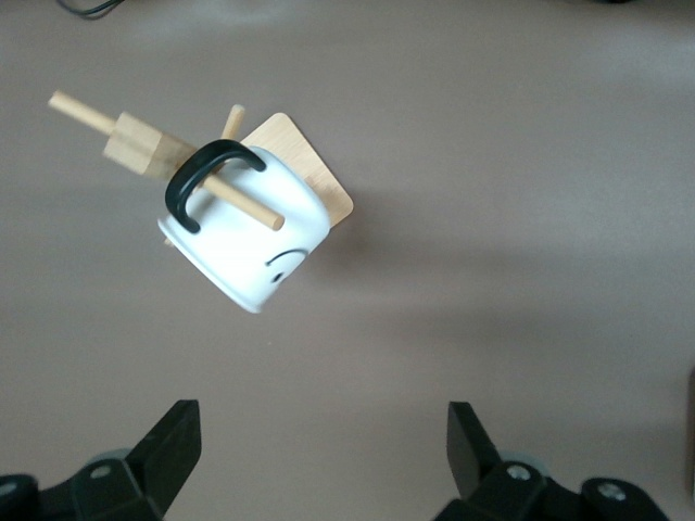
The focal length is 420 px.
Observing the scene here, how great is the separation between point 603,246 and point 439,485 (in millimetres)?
392

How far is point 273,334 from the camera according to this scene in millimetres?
575

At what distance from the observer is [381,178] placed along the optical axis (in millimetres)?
554

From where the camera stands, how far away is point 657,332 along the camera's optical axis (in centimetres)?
55.3

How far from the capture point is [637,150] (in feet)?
1.764

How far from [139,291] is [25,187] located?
21.3 centimetres

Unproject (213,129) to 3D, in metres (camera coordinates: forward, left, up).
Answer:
(0.558, 0.183, 0.181)

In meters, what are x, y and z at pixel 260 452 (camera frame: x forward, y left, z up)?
(0.588, 0.128, -0.262)

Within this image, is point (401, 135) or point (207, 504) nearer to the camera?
point (401, 135)

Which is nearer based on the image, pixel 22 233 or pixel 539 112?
pixel 539 112

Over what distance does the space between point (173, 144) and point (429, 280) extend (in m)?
0.391

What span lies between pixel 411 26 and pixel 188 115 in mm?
314

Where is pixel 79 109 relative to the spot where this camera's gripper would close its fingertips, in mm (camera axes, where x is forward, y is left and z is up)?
(85, 152, 155)

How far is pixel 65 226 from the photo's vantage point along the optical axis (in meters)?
0.576

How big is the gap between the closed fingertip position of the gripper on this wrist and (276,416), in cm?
45.4

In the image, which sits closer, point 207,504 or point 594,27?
point 594,27

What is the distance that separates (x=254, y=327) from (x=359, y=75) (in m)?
0.363

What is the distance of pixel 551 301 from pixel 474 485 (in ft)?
1.636

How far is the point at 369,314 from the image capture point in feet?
1.861

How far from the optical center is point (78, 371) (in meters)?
0.590

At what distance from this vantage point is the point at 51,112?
56.6cm

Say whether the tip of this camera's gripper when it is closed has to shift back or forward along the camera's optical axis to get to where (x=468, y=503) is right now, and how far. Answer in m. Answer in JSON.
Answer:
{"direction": "back", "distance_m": 0.078}

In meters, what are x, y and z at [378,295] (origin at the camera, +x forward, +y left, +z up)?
(0.565, -0.037, -0.041)

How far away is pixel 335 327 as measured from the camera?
0.571 m

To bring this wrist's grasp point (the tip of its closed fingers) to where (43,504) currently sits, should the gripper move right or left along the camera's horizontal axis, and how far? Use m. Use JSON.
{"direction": "left", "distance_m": 0.063}
